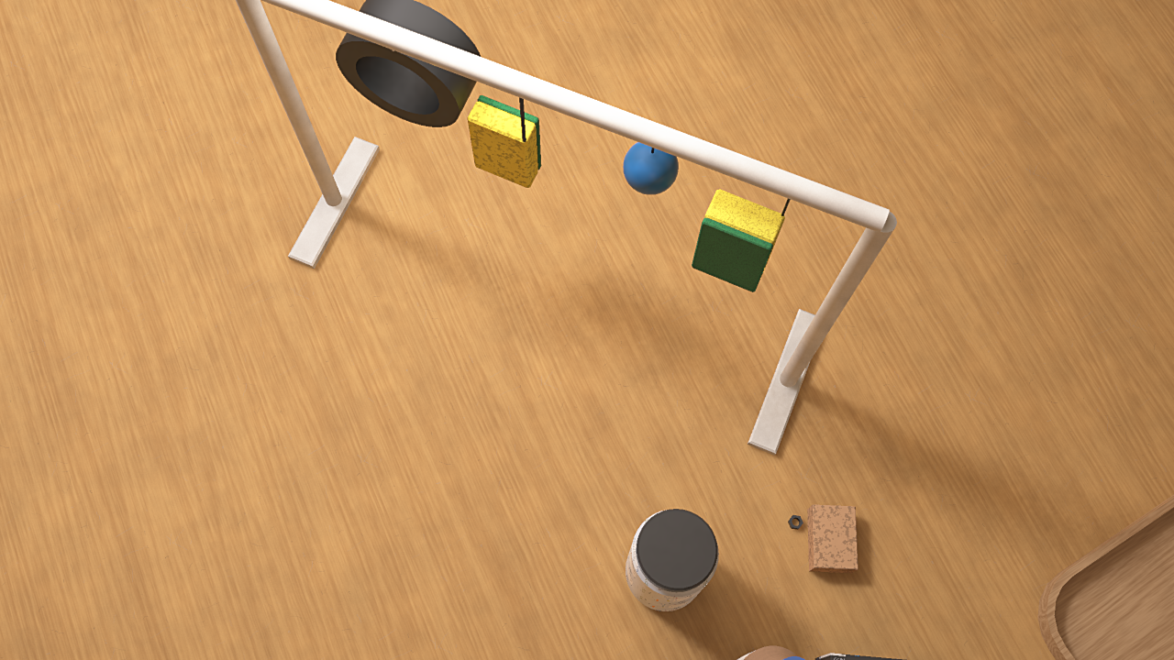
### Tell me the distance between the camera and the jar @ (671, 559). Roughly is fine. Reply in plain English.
Somewhere near 99 centimeters.

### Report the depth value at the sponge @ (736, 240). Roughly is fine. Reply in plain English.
That's 88 centimeters.

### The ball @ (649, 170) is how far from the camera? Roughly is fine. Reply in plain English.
Around 87 centimeters.

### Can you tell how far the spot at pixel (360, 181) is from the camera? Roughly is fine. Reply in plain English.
I'd estimate 126 centimeters.

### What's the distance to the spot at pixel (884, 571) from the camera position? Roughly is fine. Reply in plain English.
I'd say 113 centimeters.

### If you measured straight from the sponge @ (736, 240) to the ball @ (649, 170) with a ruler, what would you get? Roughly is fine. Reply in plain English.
That's roughly 9 centimeters.

